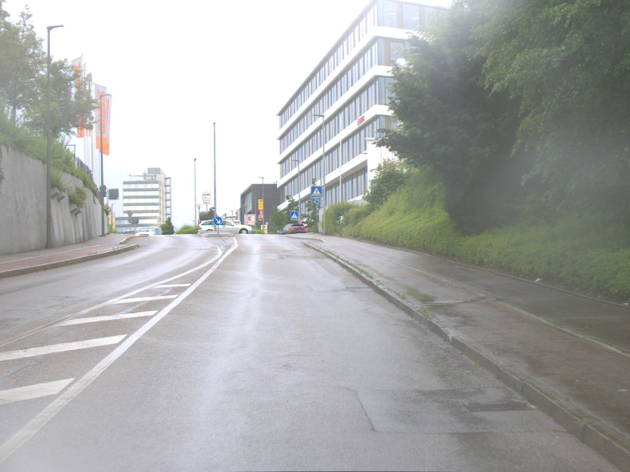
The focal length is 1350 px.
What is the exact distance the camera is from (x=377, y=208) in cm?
7586

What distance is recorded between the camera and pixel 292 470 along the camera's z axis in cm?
802

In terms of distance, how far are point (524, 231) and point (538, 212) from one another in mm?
606

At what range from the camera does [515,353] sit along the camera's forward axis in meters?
13.6

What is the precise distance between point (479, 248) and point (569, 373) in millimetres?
22999

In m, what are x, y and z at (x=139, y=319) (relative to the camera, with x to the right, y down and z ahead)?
(-2.42, 1.14, 18.65)

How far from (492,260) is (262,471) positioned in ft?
81.9

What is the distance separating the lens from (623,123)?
22895 millimetres

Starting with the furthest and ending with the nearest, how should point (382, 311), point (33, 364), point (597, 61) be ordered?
point (597, 61) → point (382, 311) → point (33, 364)

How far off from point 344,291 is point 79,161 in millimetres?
36693

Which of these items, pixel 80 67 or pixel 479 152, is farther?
pixel 80 67

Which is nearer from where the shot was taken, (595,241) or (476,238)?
(595,241)

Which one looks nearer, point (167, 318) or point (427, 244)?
point (167, 318)

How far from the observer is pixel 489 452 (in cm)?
876

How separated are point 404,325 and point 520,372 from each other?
602cm

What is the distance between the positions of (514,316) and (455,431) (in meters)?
8.39

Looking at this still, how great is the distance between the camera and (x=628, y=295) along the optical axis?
2008cm

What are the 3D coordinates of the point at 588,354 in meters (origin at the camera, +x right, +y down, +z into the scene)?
(2.67, 1.15, 13.13)

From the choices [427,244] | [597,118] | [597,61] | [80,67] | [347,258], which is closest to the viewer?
[597,118]

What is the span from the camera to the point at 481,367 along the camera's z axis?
1298 centimetres

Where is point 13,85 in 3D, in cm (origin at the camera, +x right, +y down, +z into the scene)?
(-1183, -588, 5316)

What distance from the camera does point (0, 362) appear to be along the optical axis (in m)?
13.4

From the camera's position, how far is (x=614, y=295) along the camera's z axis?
20.3m
